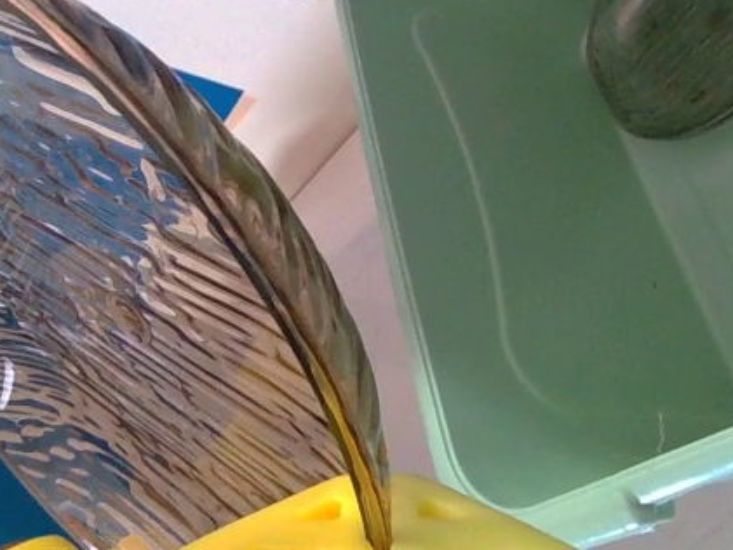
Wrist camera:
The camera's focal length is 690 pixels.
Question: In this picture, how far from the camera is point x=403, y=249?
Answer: ~28.9 cm

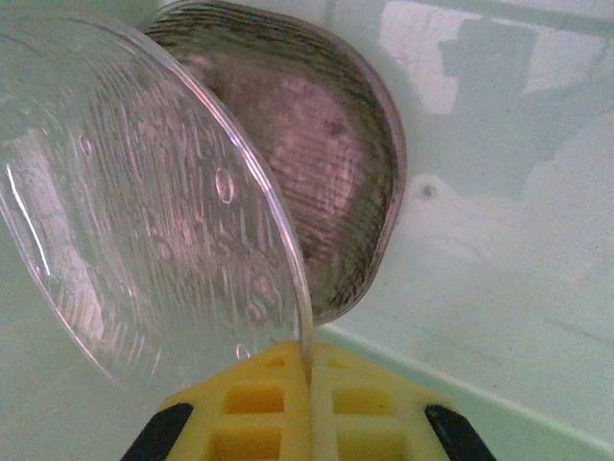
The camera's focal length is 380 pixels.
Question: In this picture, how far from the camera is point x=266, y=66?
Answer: ~15.9 cm

